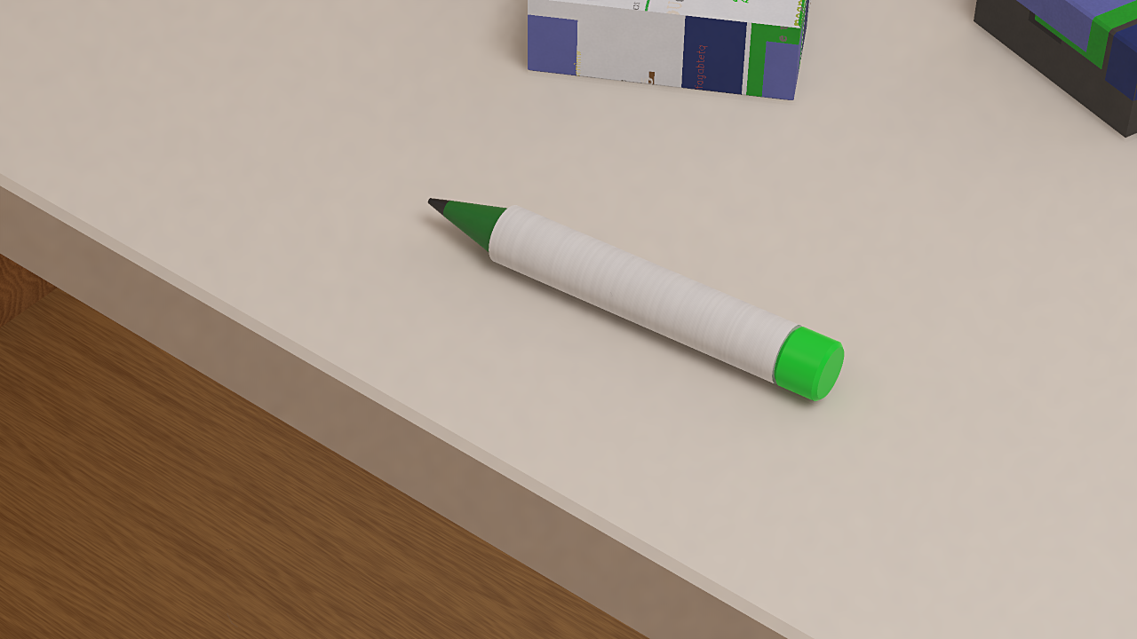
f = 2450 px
Operator: Distance of the marker at (x=653, y=296) from the lens, in inches? Format: JSON
Robot: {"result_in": 23.0}
Operator: Need to know the nearer one: the spot at pixel (x=278, y=612) or the spot at pixel (x=767, y=6). Format: JSON
Robot: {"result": "spot at pixel (x=767, y=6)"}
Operator: Which is closer to where the photo was taken from, the spot at pixel (x=1125, y=371) or the spot at pixel (x=997, y=36)? Format: JSON
Robot: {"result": "spot at pixel (x=1125, y=371)"}
Operator: Check whether the distance from the camera to the spot at pixel (x=720, y=361) exceeds 10 inches. Format: JSON
Robot: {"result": true}
Operator: Please report the distance between the lens and the spot at pixel (x=39, y=286). In inches, please. Format: JSON
Robot: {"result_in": 63.1}
Operator: How far does the spot at pixel (x=805, y=339) lie from the point of view of this shot, in inches? Format: JSON
Robot: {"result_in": 22.5}
